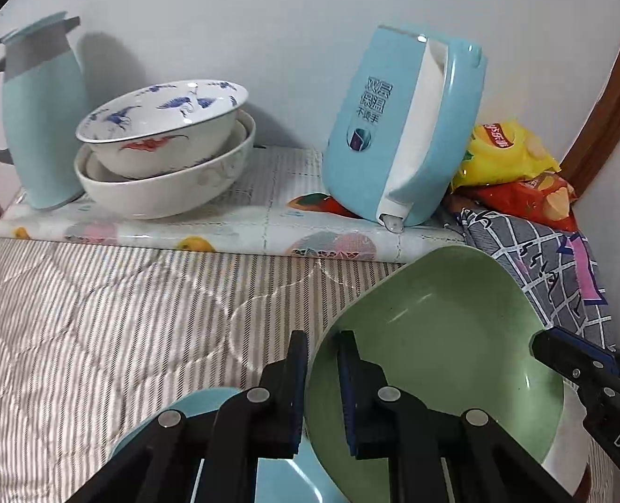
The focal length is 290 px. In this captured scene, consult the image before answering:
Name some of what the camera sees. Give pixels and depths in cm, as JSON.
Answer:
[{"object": "green plate", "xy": [443, 362], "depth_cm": 14.1}, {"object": "light blue plate", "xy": [297, 492], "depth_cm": 13.6}, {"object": "larger white bowl", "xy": [161, 185], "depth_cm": 19.8}]

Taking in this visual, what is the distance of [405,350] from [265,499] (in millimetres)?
135

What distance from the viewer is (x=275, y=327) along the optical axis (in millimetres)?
225

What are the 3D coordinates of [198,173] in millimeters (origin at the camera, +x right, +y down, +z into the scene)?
(-88, -62, 210)

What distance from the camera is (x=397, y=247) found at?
0.26 metres

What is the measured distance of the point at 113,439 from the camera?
5.62 inches

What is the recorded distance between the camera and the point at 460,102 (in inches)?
6.09

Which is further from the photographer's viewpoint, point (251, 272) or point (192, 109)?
point (192, 109)

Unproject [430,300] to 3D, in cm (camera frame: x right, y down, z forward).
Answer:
(6.7, 2.7, 14.8)

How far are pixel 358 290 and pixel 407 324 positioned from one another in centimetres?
11.5

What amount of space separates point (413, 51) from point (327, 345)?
22.6 cm

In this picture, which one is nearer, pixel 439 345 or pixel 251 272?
pixel 439 345

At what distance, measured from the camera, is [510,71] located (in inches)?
11.20

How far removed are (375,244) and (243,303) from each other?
128 millimetres

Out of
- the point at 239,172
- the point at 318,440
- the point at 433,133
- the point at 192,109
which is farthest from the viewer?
the point at 192,109

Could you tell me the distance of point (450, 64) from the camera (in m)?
0.15

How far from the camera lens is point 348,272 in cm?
26.7

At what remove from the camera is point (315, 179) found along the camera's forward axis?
34.6cm
